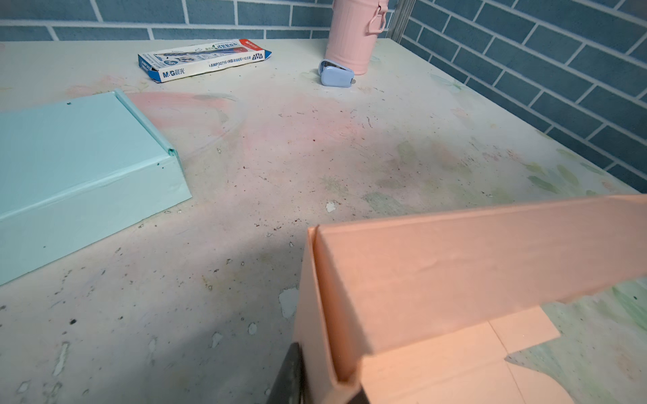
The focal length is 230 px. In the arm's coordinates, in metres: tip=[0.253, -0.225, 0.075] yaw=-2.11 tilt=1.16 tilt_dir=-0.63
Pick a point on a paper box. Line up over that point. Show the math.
Paper box: pixel (423, 293)
Going straight down, the gripper lands at: (312, 352)
Offset right in the image ≈ 0.019 m
Offset up in the image ≈ 0.004 m
Image right, in the arm's axes = (cos(yaw), sin(yaw)) = (cos(-2.11), sin(-2.11)) = (-0.513, -0.858)
Image up, in the arm's axes = (-sin(yaw), cos(yaw)) = (0.858, -0.513)
Move = offset right · image right + offset up · image up = 0.019 · (-0.513, -0.858) + 0.004 · (0.858, -0.513) = (-0.006, -0.018) m
Goal = tip + move = (0.253, -0.225) + (-0.006, -0.018) = (0.247, -0.243) m
Length of the move = √((-0.006)² + (-0.018)²) = 0.019 m
Already lined up (within 0.02 m)? 0.019 < 0.02, so yes
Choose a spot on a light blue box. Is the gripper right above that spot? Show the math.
Light blue box: pixel (91, 167)
Going straight down, the gripper lands at: (312, 352)
Offset right in the image ≈ -0.152 m
Offset up in the image ≈ 0.108 m
Image right, in the arm's axes = (cos(yaw), sin(yaw)) = (cos(-2.11), sin(-2.11)) = (-0.513, -0.858)
Image up, in the arm's axes = (-sin(yaw), cos(yaw)) = (0.858, -0.513)
Move = offset right · image right + offset up · image up = -0.152 · (-0.513, -0.858) + 0.108 · (0.858, -0.513) = (0.171, 0.075) m
Goal = tip + move = (0.253, -0.225) + (0.171, 0.075) = (0.424, -0.150) m
Length of the move = √(0.171² + 0.075²) = 0.187 m
Lined up (within 0.02 m)? 0.187 ≥ 0.02, so no
